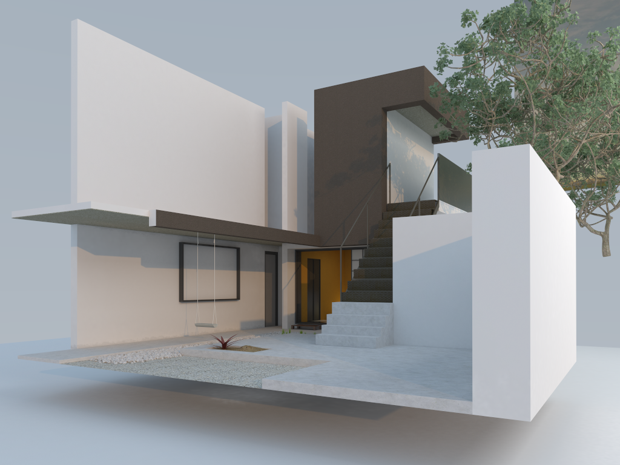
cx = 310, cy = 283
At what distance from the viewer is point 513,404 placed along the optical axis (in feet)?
15.1

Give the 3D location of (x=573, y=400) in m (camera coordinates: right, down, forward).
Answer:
(4.11, 1.83, 8.34)

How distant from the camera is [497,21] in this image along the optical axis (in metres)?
7.69

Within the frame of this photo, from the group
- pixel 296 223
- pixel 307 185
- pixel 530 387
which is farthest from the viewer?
pixel 307 185

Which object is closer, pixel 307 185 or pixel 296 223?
pixel 296 223

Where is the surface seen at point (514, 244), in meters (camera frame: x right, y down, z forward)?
(1.76, -0.33, 4.60)

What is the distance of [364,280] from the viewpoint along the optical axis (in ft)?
34.4

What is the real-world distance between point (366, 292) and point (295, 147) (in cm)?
545

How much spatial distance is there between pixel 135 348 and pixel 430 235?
548 cm

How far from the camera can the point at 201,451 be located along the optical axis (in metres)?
5.77

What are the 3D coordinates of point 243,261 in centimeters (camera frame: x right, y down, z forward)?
(-167, -54, 1336)

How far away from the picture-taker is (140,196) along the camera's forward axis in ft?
34.7

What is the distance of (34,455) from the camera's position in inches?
223

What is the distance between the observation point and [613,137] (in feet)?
48.4

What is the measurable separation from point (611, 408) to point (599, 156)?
9.26m

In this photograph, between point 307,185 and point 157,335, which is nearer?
point 157,335

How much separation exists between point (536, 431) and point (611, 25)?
1938cm

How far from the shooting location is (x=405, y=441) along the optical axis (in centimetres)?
617

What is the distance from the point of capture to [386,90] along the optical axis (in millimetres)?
11859

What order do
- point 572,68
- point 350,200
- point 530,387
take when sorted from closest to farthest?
point 530,387, point 572,68, point 350,200

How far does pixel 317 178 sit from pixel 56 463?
897 cm

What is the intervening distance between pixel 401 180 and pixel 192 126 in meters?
5.05

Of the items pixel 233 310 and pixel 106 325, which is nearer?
pixel 106 325
